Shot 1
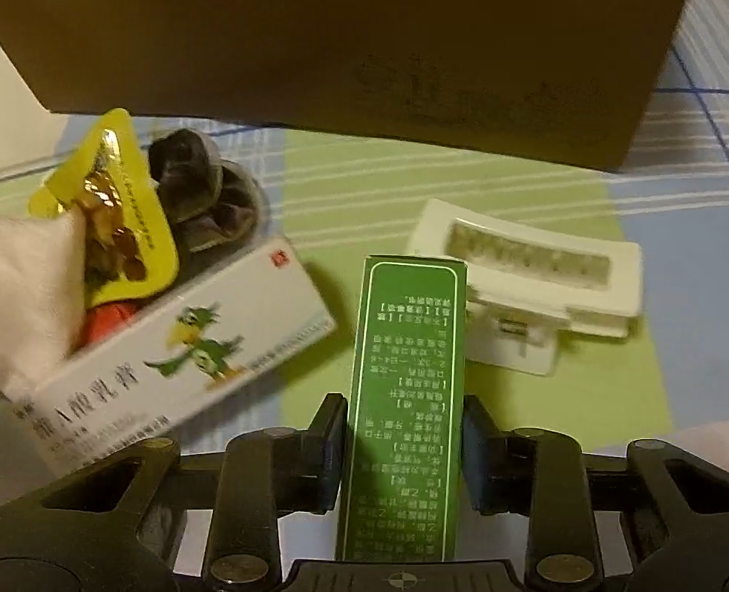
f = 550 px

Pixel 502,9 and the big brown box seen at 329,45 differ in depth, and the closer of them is pixel 502,9.
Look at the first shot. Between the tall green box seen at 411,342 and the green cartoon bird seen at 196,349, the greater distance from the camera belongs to the green cartoon bird.
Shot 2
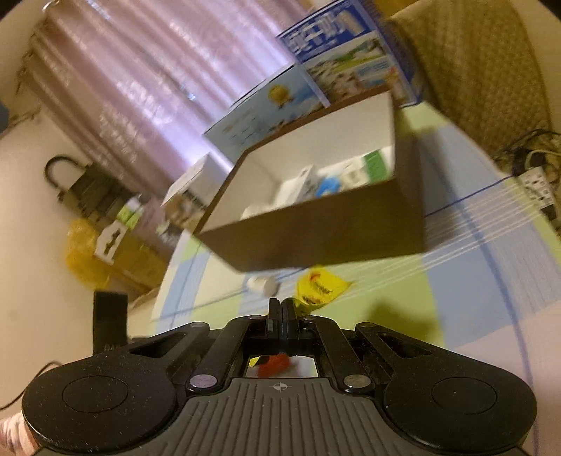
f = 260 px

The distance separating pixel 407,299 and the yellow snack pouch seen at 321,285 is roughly 116 mm.
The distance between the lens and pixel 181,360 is 68 mm.
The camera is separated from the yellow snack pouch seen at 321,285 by 334 mm.
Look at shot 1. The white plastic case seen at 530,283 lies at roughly 186 mm from the camera.
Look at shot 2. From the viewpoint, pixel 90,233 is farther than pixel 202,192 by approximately 751 mm.
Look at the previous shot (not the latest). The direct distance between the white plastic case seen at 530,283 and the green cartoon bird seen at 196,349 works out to 118 mm.
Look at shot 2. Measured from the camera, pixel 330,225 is 285 mm away.
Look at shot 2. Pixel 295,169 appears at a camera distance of 553 mm.
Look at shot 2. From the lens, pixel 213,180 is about 663 mm away.
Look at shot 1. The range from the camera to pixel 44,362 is 196 mm.
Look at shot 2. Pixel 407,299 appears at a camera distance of 253 mm.
